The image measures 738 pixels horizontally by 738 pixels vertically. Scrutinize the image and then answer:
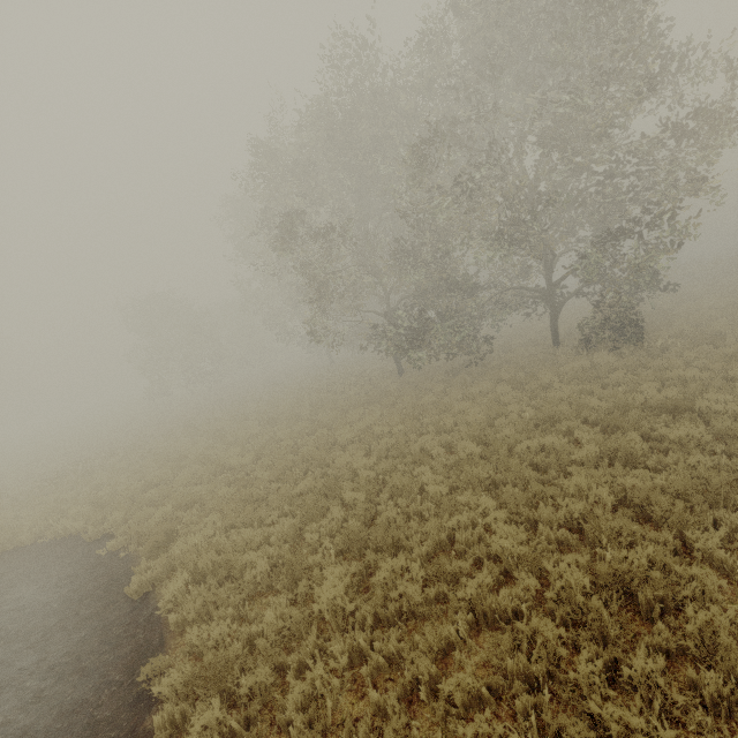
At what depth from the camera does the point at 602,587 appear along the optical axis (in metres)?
4.80

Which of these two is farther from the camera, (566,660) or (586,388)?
(586,388)

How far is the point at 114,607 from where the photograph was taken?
7625mm

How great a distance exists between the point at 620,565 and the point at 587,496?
2228 mm

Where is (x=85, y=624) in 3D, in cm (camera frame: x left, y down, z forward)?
(562, 507, 732)

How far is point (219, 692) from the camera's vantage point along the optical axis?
477 centimetres

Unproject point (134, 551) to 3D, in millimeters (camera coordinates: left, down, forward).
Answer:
(6225, 4849, 9789)

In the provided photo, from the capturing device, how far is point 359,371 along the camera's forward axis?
27391 millimetres

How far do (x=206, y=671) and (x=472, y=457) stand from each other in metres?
6.97

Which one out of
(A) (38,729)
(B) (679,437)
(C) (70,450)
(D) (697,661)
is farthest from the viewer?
(C) (70,450)

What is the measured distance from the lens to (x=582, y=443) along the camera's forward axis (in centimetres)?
881

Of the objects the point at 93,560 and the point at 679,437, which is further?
the point at 93,560

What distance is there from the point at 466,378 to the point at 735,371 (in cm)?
903

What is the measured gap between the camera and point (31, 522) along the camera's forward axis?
43.2 ft

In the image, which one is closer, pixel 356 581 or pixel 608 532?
pixel 608 532

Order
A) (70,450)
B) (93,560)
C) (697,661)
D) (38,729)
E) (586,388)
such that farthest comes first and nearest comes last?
(70,450) > (586,388) > (93,560) > (38,729) > (697,661)

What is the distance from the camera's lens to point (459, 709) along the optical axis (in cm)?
394

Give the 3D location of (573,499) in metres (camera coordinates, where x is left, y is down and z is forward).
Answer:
(-3.51, 2.24, 6.32)

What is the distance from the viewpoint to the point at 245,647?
550 centimetres

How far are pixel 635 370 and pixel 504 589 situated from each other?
38.4 ft

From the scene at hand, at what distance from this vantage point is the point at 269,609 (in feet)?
19.0
